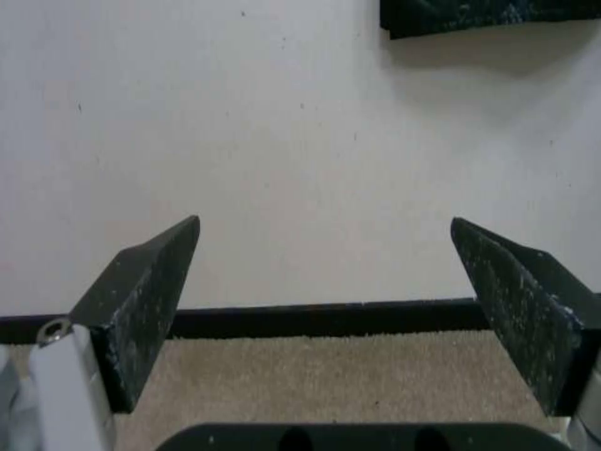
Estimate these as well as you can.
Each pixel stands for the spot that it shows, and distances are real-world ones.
Q: What's the length of the vector from pixel [35, 76] to pixel [452, 156]? Tell me briefly.
A: Somewhere around 59.5 cm.
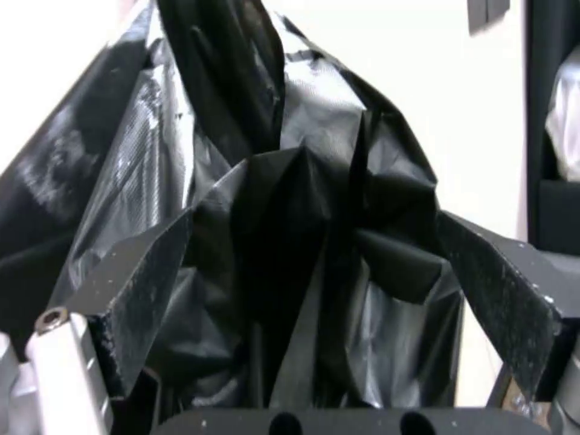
Q: What's the length of the vector from pixel [435, 80] to pixel [447, 183]? Tell me briefly.
A: Somewhere around 11.0 cm.
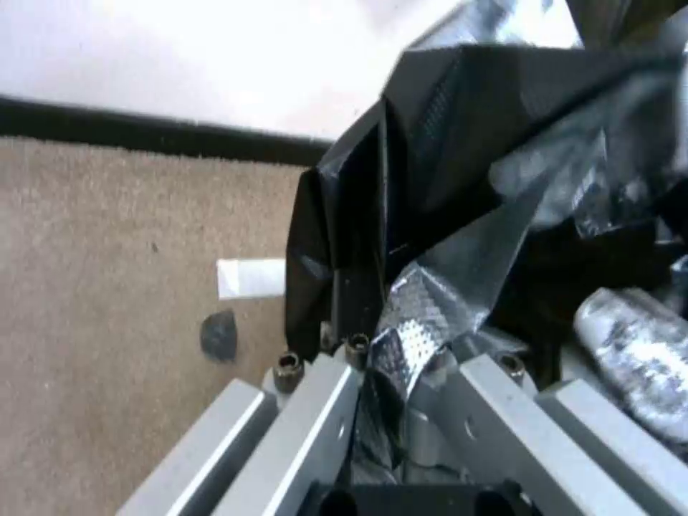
Q: What's the length of the vector from pixel [116, 474] to pixel [139, 324]? Tell me briefly.
A: Somewhere around 14.0 cm.
